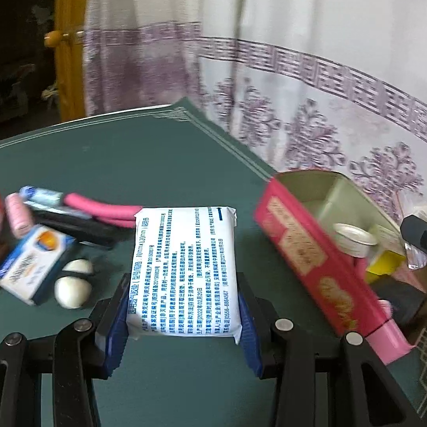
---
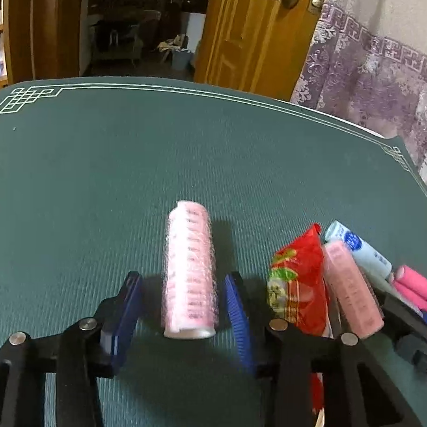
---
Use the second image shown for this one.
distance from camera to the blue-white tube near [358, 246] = 15.0 cm.
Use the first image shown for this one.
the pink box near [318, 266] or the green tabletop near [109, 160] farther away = The green tabletop.
